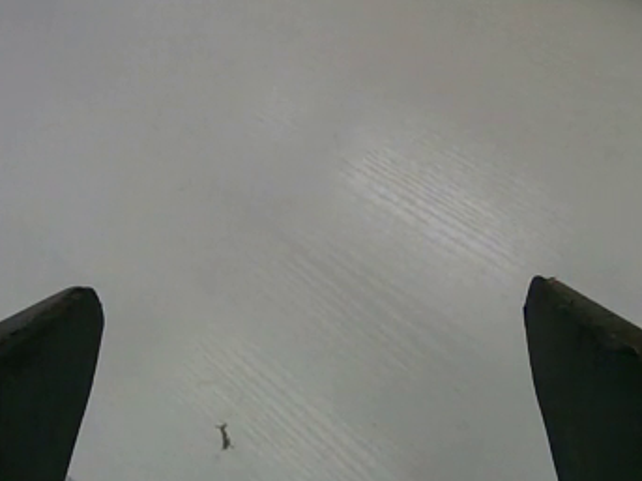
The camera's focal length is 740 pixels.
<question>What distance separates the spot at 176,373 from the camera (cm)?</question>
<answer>38.2 centimetres</answer>
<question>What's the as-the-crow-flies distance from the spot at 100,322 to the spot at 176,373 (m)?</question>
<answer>0.239 metres</answer>
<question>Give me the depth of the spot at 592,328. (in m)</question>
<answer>0.112 metres</answer>
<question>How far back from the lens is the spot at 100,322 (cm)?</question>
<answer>15.0 centimetres</answer>
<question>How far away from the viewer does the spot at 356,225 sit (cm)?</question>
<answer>36.3 centimetres</answer>
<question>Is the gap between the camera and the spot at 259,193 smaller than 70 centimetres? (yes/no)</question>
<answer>yes</answer>
